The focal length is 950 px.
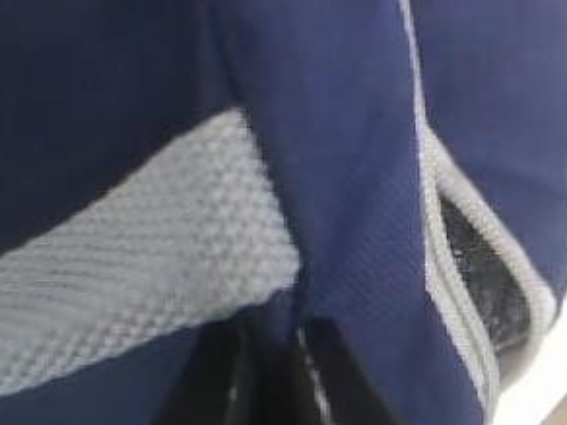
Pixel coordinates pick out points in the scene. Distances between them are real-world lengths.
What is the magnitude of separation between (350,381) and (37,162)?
0.165 ft

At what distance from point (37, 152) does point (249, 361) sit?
0.133 ft

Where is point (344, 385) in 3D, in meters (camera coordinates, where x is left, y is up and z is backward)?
(-0.006, -0.017, -0.099)

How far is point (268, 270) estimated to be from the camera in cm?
10.5

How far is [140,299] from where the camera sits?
0.353 ft

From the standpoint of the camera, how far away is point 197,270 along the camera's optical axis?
0.105m

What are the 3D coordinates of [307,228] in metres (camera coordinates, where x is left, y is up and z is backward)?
(-0.003, -0.002, -0.107)

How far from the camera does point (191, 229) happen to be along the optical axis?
105 mm

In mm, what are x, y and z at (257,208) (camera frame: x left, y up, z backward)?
(3, 0, -105)

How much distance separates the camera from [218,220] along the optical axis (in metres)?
0.104

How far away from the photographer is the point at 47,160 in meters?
0.122

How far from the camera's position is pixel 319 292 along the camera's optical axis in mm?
109

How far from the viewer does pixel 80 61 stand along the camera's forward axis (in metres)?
0.117

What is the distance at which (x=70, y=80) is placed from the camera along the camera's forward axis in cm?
11.8
